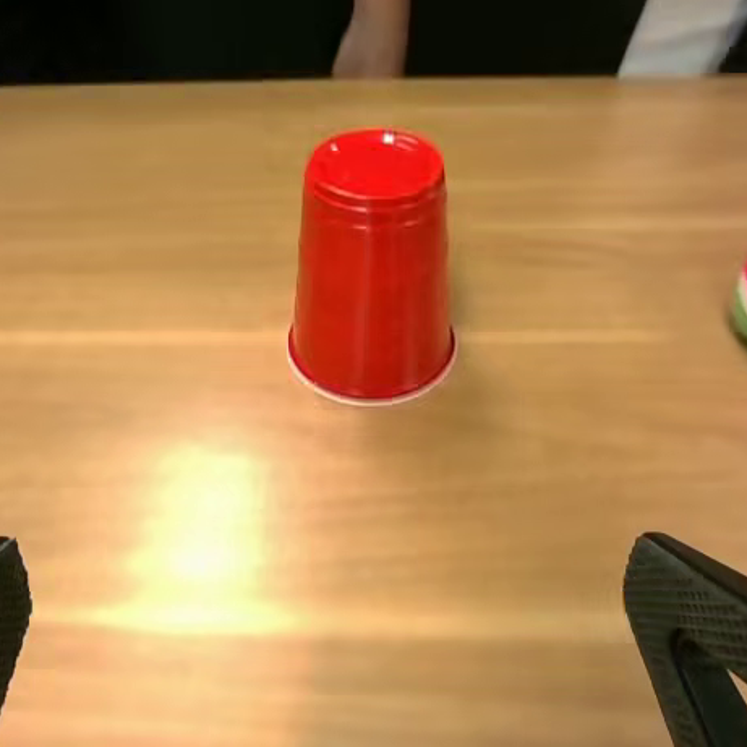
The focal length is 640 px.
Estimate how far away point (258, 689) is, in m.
0.238
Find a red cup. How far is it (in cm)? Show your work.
Pixel: (370, 334)
Edge pixels: (371, 130), (371, 402)
Size in the image = 402 - 130 = 272 px
Actual size ~ 13.4 cm
Distance = focal length * actual size / size in the image = 640 * 13.4 / 272 = 31.5 cm
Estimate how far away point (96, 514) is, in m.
0.292
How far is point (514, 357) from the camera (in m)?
0.351
